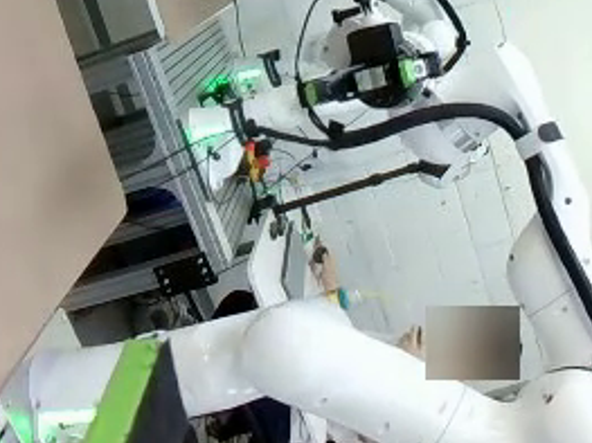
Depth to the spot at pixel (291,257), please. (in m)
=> 2.637 m
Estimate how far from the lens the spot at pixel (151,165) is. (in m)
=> 2.039 m
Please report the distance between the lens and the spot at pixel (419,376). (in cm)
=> 90.7 cm
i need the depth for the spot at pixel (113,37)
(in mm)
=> 3608 mm
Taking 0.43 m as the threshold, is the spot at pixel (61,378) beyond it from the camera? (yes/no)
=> yes
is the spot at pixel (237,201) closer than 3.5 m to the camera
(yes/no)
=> yes
